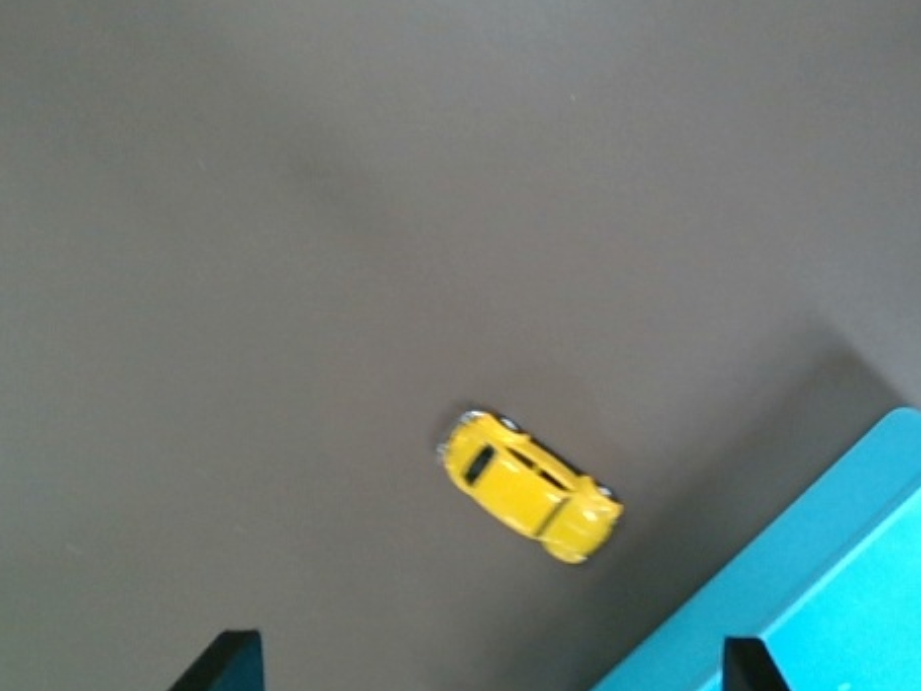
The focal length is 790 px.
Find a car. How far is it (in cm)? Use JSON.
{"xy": [533, 485], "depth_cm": 43.7}
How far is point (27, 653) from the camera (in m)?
0.508
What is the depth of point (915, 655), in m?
0.474
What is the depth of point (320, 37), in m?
0.417
